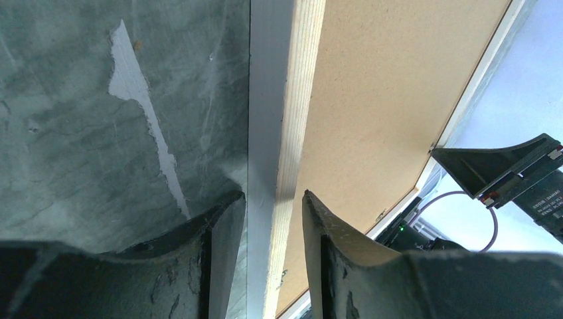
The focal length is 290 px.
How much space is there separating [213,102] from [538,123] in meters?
0.690

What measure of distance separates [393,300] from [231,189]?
0.372 ft

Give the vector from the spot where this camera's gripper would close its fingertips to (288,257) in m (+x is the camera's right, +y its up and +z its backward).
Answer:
(0.012, -0.057, -0.074)

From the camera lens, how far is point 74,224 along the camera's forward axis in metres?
0.093

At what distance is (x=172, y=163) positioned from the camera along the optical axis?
0.355 feet

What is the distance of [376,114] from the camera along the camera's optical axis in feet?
0.706

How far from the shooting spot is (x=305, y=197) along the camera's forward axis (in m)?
0.128

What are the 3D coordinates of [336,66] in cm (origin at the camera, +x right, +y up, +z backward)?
(2.9, 4.9, -14.7)

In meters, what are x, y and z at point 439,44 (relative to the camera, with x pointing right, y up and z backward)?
(0.130, 0.096, -0.233)

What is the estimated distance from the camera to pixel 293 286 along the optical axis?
271 millimetres

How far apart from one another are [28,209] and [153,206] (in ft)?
0.126

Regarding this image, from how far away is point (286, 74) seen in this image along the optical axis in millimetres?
100

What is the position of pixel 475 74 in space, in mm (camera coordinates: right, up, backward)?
(243, 108, -353)

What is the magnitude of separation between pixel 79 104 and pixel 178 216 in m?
0.065

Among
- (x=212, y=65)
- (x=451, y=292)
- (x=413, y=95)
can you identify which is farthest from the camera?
(x=413, y=95)

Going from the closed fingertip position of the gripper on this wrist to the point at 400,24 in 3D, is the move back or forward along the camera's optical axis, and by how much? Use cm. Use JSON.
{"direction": "forward", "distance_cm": 2.3}

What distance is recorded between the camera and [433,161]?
0.423 meters

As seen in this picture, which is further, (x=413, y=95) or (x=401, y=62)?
(x=413, y=95)

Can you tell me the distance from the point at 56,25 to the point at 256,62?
60 mm

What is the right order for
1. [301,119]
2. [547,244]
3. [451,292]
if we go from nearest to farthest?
[451,292] < [301,119] < [547,244]

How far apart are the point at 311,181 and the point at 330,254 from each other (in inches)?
4.90

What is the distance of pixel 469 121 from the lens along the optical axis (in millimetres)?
632

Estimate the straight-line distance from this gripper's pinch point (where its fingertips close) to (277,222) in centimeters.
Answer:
1.5

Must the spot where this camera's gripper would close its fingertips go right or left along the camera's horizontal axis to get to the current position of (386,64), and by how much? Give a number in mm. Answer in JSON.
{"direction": "right", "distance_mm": 74}

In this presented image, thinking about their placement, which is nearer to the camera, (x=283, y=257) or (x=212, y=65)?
(x=212, y=65)

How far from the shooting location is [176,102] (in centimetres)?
9.6

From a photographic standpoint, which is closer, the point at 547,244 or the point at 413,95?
the point at 413,95
